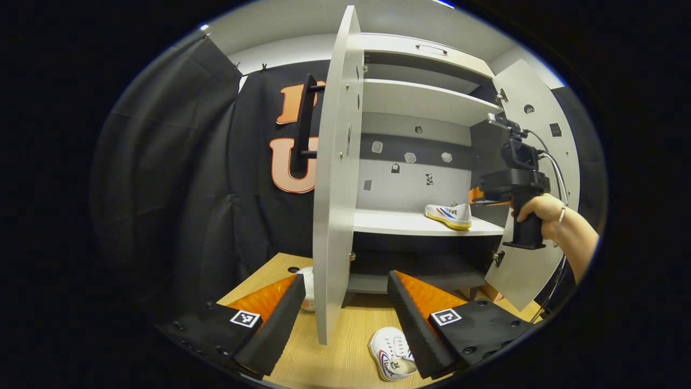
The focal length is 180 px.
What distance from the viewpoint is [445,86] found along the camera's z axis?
1.584 ft

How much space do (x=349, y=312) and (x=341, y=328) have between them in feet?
0.256

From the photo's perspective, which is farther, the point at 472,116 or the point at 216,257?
the point at 216,257

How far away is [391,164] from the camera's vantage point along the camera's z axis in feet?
2.012

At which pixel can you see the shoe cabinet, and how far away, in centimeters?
[426, 103], 45.1 centimeters

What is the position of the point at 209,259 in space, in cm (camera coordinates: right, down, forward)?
(-68.2, 35.6, 61.2)

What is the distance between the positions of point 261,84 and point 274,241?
1.117 m

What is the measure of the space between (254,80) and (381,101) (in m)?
0.945

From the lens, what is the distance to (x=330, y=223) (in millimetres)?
164

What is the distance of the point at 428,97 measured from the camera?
40.8cm

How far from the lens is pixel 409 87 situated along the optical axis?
1.238ft

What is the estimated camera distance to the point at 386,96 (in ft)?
1.514

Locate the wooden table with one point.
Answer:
(334, 360)

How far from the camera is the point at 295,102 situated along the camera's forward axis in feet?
2.575

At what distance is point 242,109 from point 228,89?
20.0cm

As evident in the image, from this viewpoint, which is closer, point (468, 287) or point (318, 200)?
point (318, 200)

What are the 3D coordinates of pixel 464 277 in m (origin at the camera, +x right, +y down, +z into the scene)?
(0.364, 0.281, 0.379)

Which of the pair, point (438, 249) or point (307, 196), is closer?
point (438, 249)

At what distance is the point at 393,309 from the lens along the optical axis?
428mm
